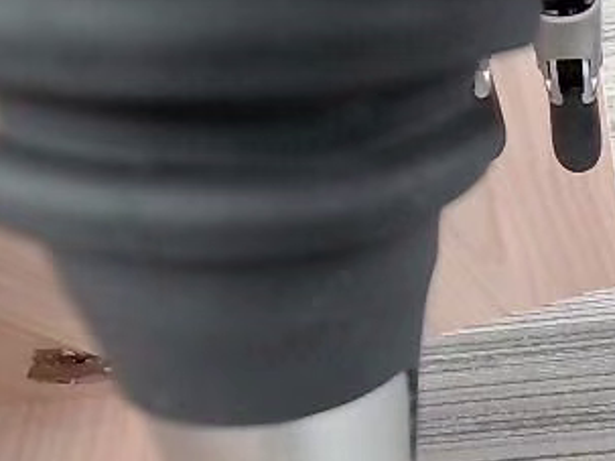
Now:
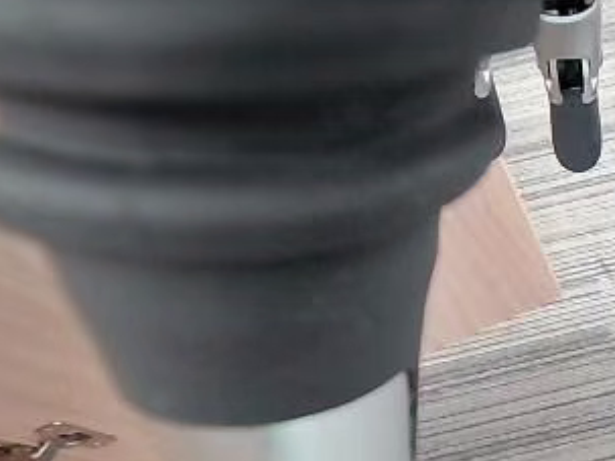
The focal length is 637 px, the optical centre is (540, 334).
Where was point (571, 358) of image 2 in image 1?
out of view
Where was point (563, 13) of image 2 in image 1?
on the gripper
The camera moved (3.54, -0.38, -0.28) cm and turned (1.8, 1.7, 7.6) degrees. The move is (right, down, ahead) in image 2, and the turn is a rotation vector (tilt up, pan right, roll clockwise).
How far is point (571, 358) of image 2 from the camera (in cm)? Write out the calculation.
Match in image 1: out of view, so can't triangulate
Estimated depth: about 57.5 cm
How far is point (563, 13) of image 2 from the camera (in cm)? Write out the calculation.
Match in image 1: it moves with the camera, so can't triangulate
Estimated depth: about 13.9 cm
